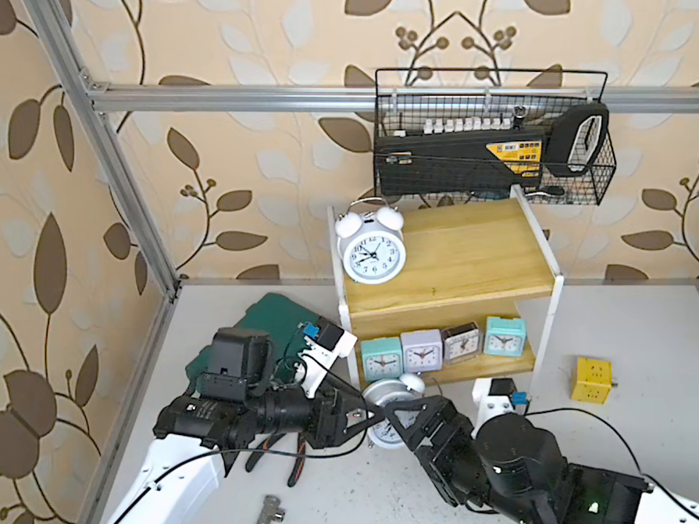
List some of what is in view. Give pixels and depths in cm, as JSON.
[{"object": "clear square alarm clock", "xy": [460, 343], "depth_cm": 87.6}, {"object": "yellow cube box", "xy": [593, 377], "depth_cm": 101.0}, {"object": "small grey metal clip", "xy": [271, 510], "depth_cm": 89.9}]
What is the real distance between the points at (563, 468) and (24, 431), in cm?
75.2
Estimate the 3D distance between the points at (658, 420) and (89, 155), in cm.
109.4
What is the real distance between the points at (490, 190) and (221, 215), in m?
0.55
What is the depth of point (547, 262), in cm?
76.5
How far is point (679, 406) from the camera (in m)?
1.04
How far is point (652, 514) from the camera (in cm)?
50.6
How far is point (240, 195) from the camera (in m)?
1.10
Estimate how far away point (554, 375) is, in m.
1.08
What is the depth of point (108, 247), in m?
1.04
